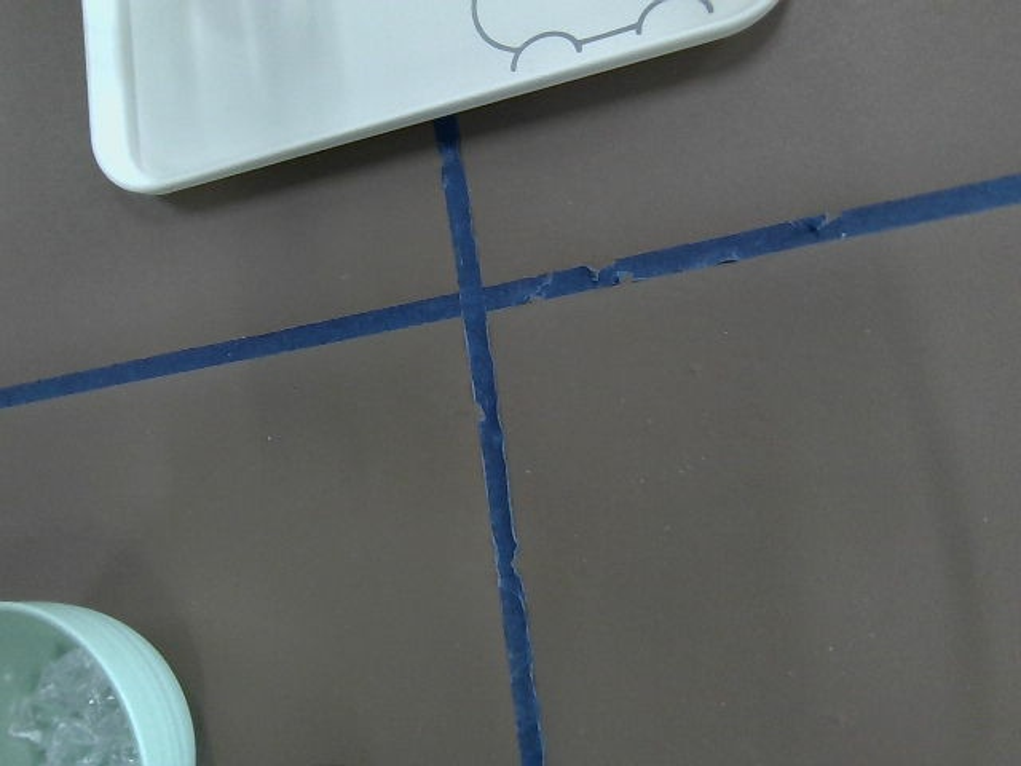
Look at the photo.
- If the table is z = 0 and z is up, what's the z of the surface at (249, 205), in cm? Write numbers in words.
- zero centimetres
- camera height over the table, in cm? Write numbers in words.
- twenty-eight centimetres
